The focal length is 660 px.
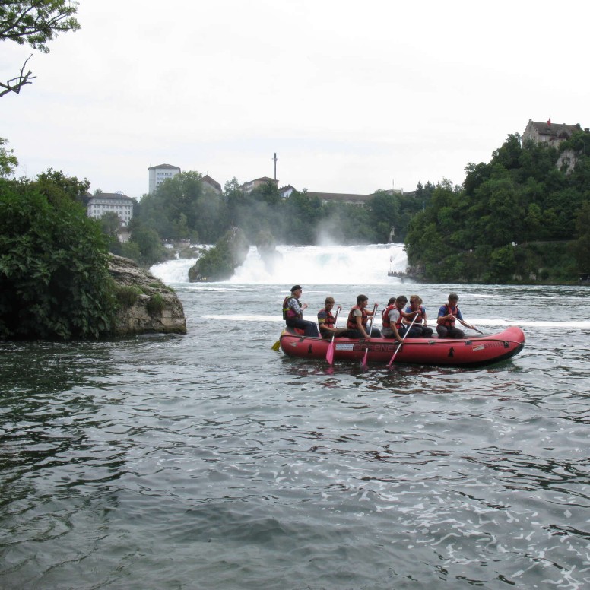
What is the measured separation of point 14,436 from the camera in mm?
7879

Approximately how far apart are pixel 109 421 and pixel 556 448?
18.4ft

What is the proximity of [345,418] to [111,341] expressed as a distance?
9.86 m

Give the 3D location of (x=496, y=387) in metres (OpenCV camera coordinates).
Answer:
(3.51, 1.61, 11.42)

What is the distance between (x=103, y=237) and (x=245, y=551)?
14189mm

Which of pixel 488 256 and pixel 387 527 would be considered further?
pixel 488 256

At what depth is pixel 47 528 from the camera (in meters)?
5.31

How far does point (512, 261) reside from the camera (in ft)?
249

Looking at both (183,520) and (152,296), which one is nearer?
(183,520)

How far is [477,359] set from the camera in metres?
13.4

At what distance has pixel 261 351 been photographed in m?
16.2

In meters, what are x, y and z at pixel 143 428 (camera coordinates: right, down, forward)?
(-1.93, 1.70, 8.38)

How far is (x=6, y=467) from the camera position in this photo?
22.1ft

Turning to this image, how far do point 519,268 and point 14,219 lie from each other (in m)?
68.1

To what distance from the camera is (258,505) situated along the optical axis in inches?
231

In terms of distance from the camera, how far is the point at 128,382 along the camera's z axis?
1153 centimetres

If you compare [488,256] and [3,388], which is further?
[488,256]

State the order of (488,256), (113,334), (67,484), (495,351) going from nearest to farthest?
(67,484) < (495,351) < (113,334) < (488,256)

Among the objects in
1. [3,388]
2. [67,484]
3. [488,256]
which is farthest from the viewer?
[488,256]

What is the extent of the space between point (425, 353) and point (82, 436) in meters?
7.74

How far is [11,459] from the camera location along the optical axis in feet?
22.9

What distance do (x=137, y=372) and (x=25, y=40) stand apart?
33.0 ft

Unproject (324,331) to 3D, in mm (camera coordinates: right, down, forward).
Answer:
(656, 810, 14742)
